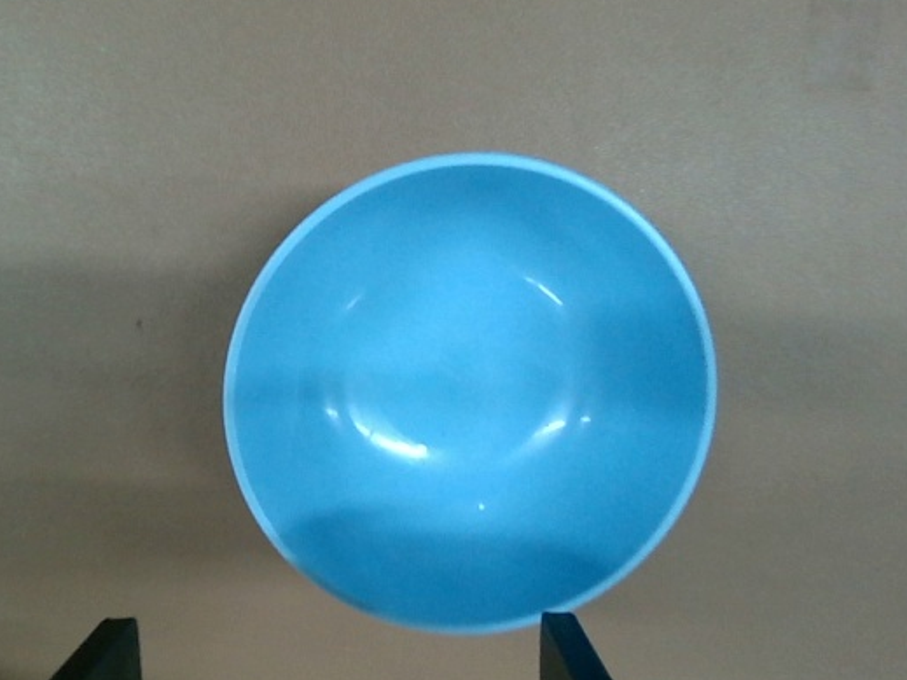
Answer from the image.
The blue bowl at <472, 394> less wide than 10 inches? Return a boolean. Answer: True
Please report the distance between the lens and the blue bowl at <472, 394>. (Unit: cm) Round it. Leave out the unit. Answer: 24
